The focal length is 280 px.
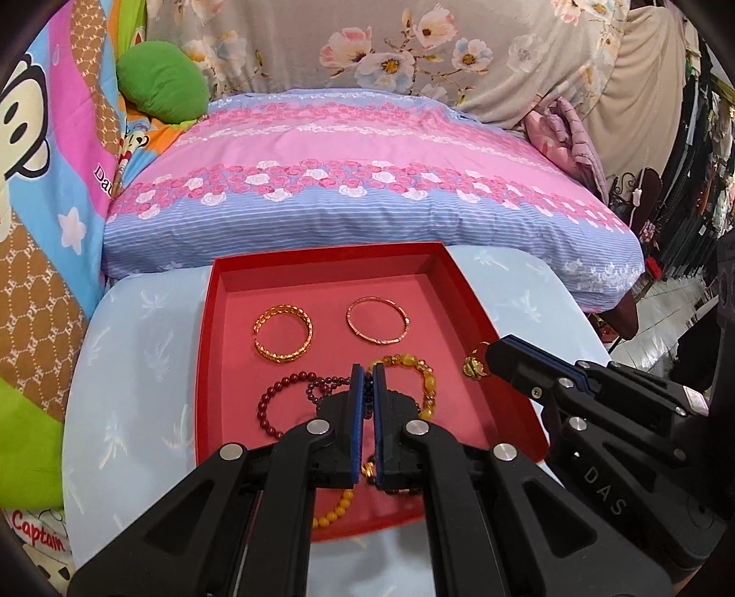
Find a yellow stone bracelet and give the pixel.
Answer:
[425, 381]

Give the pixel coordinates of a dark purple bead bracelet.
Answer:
(324, 391)

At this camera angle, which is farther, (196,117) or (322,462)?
(196,117)

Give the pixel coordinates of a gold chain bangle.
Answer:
[283, 334]

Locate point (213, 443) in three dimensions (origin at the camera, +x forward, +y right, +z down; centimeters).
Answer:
(16.4, -11.2, 10.6)

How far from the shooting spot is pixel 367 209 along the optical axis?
35.9cm

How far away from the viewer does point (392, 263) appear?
30.6 cm

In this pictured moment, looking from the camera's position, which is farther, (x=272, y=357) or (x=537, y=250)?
(x=537, y=250)

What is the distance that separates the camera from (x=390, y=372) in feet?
0.802

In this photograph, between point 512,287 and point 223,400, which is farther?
point 512,287

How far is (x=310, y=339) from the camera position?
0.248 metres

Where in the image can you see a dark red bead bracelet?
(269,404)

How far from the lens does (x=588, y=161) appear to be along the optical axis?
63.6 cm

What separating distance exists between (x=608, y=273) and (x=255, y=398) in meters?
0.717

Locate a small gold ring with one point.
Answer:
[476, 365]

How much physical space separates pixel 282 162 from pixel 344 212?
174mm

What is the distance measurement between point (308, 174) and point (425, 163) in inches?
9.14

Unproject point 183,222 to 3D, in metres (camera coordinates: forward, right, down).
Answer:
(0.302, -0.239, -0.099)

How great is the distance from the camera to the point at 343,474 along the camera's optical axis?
6.6 centimetres

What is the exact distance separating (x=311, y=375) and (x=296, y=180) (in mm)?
292

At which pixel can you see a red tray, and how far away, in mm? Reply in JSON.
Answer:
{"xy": [209, 322], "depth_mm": 211}

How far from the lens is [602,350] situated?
29.0 centimetres

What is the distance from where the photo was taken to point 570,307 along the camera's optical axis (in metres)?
0.333
